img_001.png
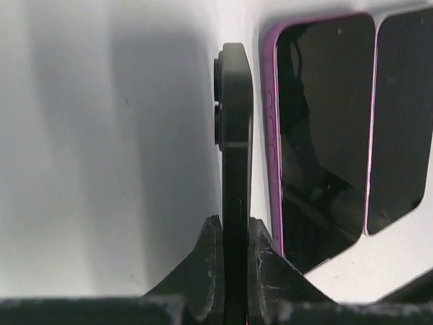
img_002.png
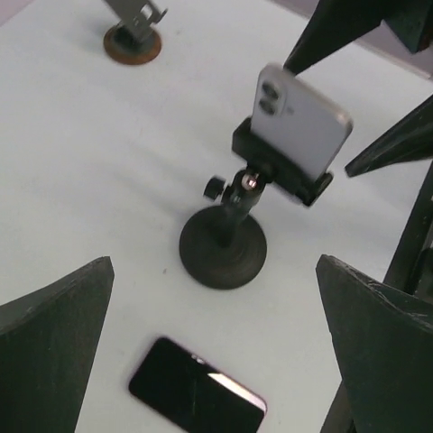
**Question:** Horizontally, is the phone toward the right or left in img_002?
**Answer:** Right.

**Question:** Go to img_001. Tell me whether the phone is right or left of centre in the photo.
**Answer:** Right.

